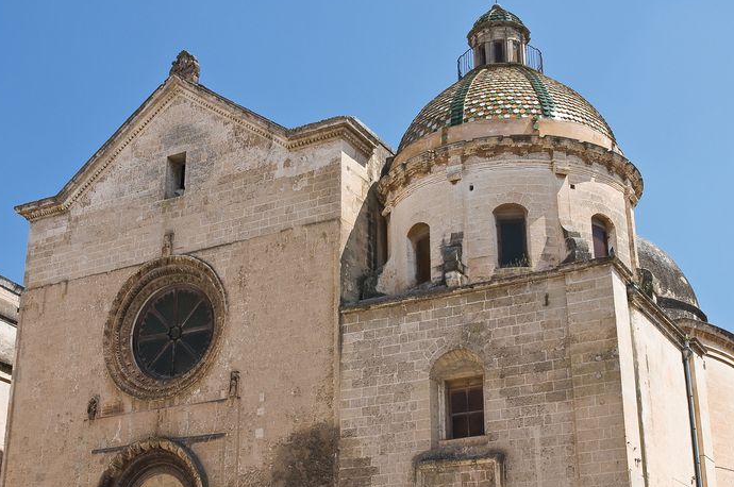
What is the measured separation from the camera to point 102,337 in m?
22.2

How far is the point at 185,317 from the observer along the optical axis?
21.7 metres

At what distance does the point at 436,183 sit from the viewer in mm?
20900

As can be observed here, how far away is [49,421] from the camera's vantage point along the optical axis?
72.5ft

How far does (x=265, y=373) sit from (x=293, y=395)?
0.79 meters

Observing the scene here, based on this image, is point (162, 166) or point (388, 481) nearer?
point (388, 481)

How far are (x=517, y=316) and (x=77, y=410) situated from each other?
9.57 m

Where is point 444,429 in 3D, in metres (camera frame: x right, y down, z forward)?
(1.28, 3.09, 17.90)

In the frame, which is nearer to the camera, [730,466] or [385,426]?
[385,426]

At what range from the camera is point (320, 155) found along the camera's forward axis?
69.5 feet

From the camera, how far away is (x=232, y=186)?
2203 centimetres

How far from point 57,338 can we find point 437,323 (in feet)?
29.4

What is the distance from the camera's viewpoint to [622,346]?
16.9 m

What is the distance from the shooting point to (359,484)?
18.0m

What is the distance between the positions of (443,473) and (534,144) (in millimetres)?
6737

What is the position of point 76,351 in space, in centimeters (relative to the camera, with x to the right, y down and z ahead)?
(-607, 225, 2247)

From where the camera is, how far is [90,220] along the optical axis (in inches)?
932

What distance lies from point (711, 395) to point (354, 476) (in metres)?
9.10

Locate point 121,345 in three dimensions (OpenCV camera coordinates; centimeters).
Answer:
(-502, 208, 2204)

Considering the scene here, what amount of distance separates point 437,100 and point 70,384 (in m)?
9.66

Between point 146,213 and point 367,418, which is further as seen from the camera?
point 146,213
